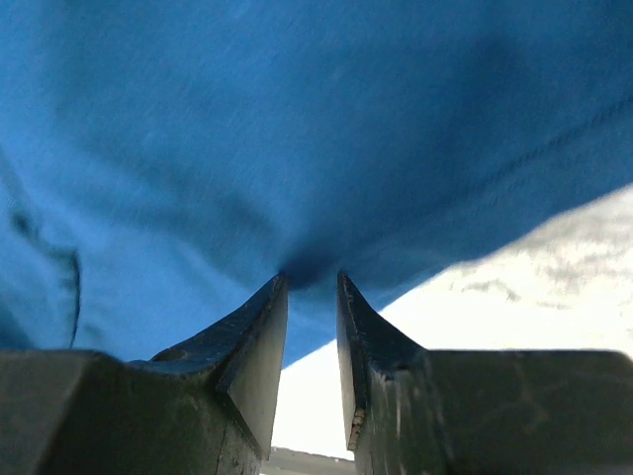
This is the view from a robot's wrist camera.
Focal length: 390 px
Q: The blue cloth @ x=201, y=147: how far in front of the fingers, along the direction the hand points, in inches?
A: The blue cloth @ x=201, y=147 is 0.5 inches ahead.
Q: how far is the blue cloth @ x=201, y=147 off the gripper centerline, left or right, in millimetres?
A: My estimate is 32 millimetres left.
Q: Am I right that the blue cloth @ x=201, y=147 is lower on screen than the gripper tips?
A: No.
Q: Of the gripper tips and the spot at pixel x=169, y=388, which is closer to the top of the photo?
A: The gripper tips are closer to the top edge than the spot at pixel x=169, y=388.
